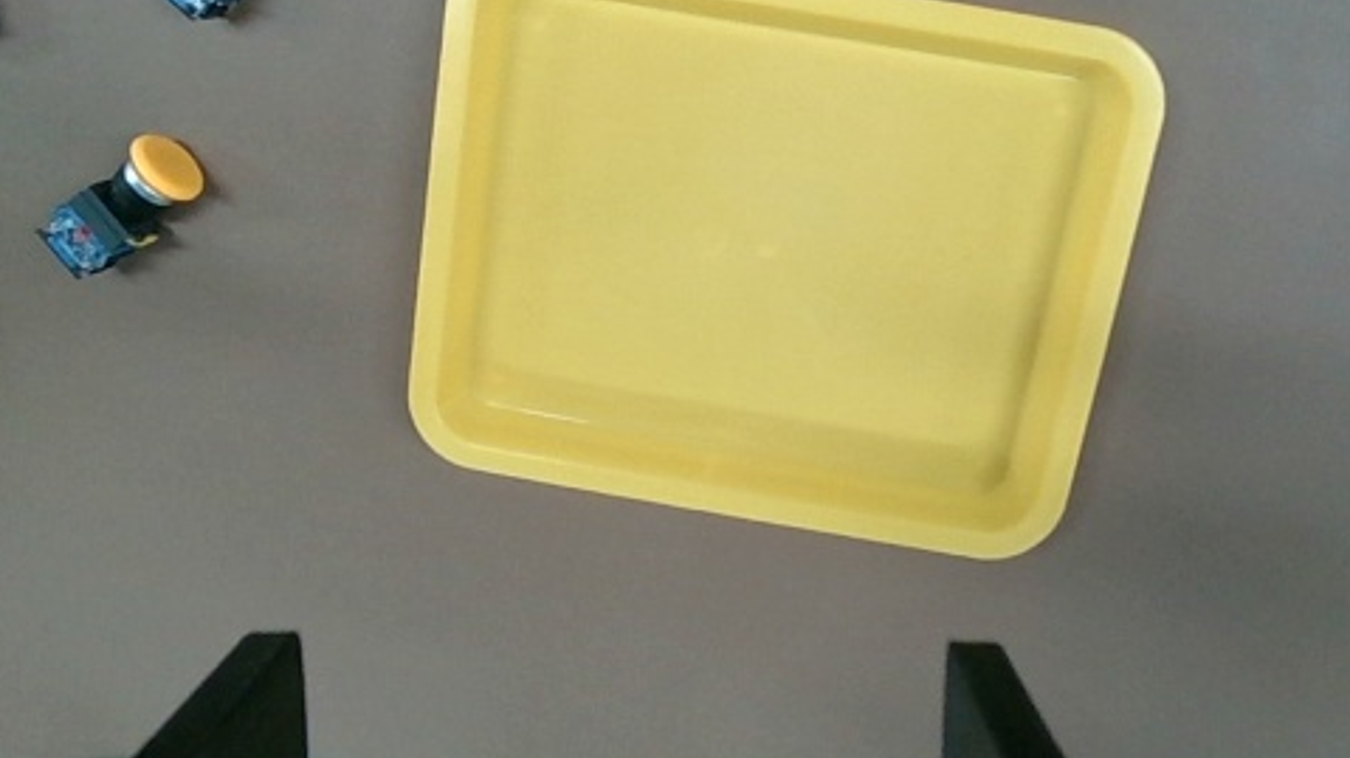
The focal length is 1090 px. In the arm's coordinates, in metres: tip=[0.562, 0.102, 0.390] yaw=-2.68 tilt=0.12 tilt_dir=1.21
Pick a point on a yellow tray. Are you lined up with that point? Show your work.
Yellow tray: at (787, 249)
Where the gripper would land: (746, 232)
Error right in the picture ≈ 0.020 m
Error up in the picture ≈ -0.009 m
Picture right, in the arm's axes = (cos(yaw), sin(yaw)) = (cos(-2.68), sin(-2.68)) = (-0.895, -0.445)
Picture up, in the arm's axes = (-sin(yaw), cos(yaw)) = (0.445, -0.895)
Move = error right × picture right + error up × picture up = 0.020 × (-0.895, -0.445) + (-0.009) × (0.445, -0.895) = (-0.022, -0.001) m
Goal = tip + move = (0.562, 0.102) + (-0.022, -0.001) = (0.540, 0.101) m
Length of the move = √((-0.022)² + (-0.001)²) = 0.022 m
Lined up (within 0.02 m)? 0.022 ≥ 0.02, so no
